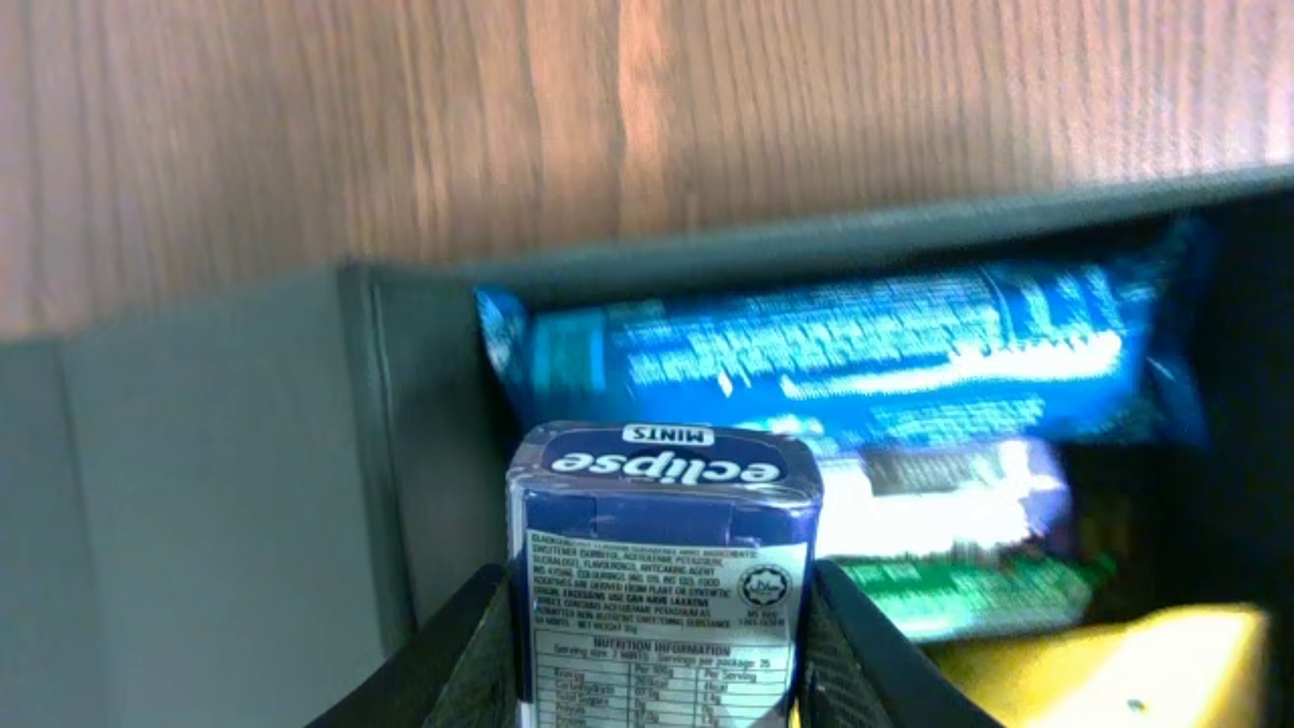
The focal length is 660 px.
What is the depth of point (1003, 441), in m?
0.165
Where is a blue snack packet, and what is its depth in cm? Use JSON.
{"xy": [1013, 346], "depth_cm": 14.5}
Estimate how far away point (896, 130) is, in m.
0.187
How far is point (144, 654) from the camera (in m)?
0.227
